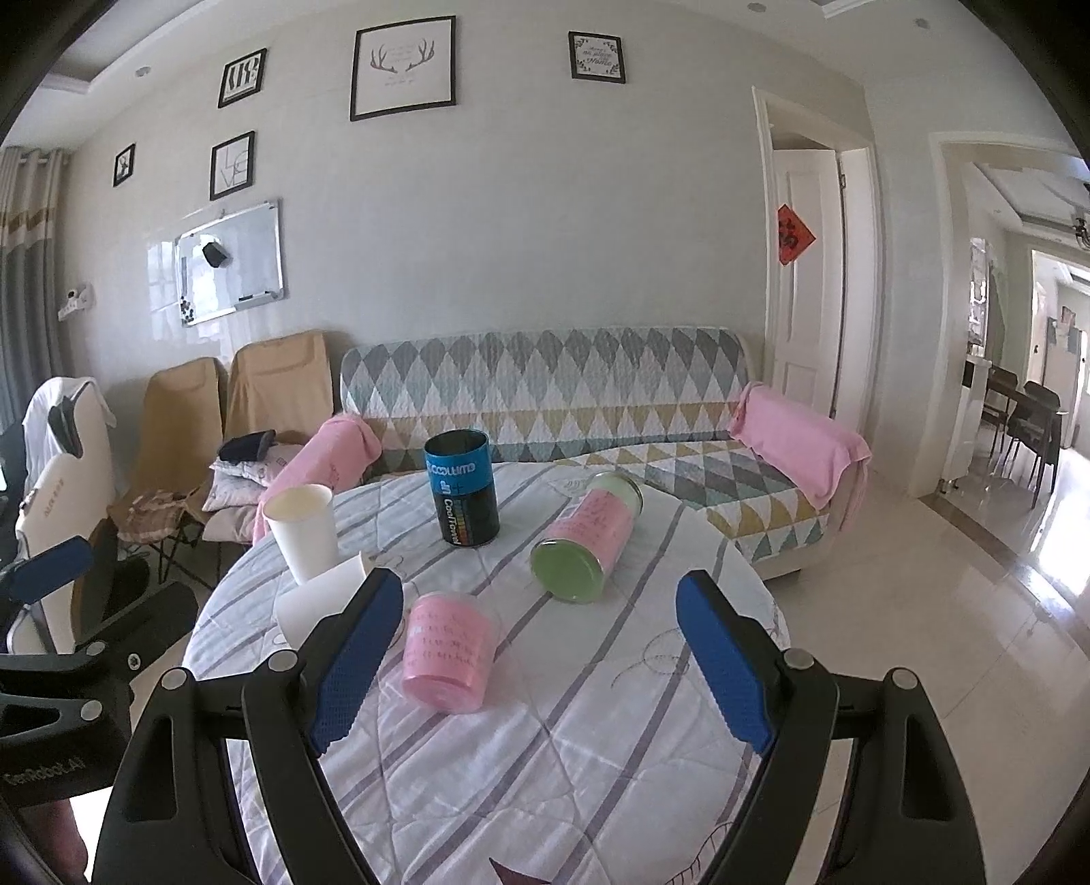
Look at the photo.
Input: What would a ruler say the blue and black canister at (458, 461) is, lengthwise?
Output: 12.2 centimeters.
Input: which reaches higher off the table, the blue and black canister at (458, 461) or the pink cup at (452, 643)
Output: The blue and black canister.
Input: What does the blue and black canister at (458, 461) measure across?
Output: 6.0 centimeters.
